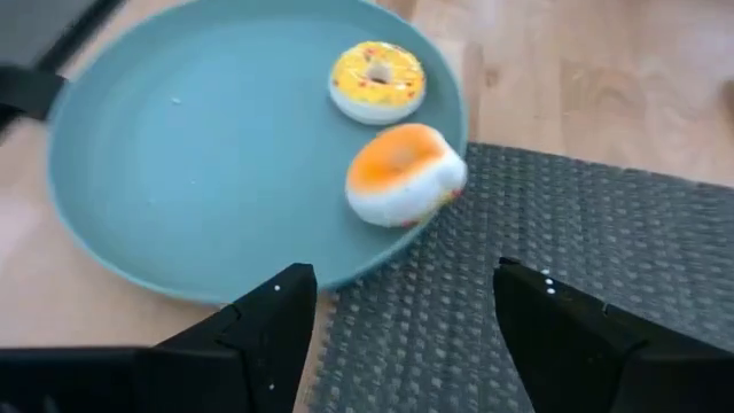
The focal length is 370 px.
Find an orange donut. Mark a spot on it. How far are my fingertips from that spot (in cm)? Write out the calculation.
Where the fingertips would meet: pixel (404, 272), depth ≈ 10.9 cm
Orange donut: pixel (404, 172), depth ≈ 15.0 cm
Ahead = object depth − fingertip depth = 15.0 − 10.9 = 4.1 cm
Right of the fingertips ≈ 0.4 cm
Down from the fingertips ≈ -3.3 cm
Straight-line distance = √(ahead² + right² + down²) = √(4.1² + 0.4² + (-3.3)²) = 5.3 cm
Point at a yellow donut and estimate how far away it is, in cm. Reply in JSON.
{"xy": [377, 80], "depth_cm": 18.5}
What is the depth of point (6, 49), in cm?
20.9
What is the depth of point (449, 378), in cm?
13.6
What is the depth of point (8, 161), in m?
0.17
